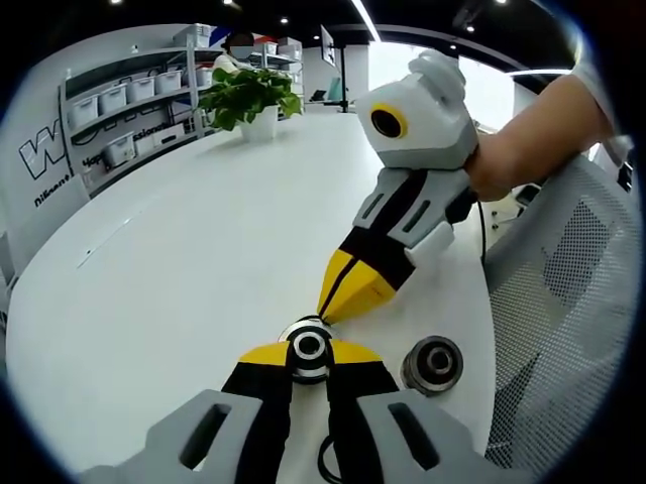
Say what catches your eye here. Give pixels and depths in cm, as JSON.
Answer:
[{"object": "small round metal wheel", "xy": [308, 347], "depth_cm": 12.2}]

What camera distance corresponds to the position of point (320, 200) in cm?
30.4

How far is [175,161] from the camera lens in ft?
2.014

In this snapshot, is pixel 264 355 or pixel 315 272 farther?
pixel 315 272

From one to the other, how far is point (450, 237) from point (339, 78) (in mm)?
2061

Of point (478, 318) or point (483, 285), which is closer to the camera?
point (478, 318)

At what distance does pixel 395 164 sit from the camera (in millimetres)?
152

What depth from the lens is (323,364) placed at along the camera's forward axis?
11.3cm

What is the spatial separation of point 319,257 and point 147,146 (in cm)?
246.4

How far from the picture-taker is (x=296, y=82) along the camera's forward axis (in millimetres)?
3396

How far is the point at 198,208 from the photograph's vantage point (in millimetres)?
306

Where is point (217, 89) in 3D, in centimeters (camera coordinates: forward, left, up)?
(51.7, 33.9, 52.5)

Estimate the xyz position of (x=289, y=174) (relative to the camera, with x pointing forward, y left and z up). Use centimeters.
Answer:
(38.7, 5.5, 13.3)

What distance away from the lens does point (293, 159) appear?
464 millimetres

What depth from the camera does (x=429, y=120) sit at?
9.5 centimetres

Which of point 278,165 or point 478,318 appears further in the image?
point 278,165

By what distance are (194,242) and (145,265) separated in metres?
0.075

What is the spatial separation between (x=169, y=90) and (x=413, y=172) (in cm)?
245.8
